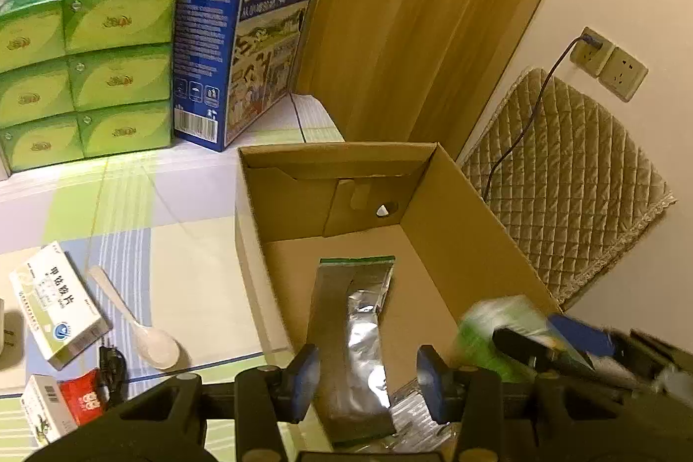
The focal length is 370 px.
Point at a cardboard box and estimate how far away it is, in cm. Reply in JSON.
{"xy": [316, 201], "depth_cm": 37.2}
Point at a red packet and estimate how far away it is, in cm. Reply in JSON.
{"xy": [79, 391], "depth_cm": 22.2}
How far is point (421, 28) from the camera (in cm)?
59.7
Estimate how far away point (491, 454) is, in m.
0.061
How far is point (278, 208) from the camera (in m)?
0.359
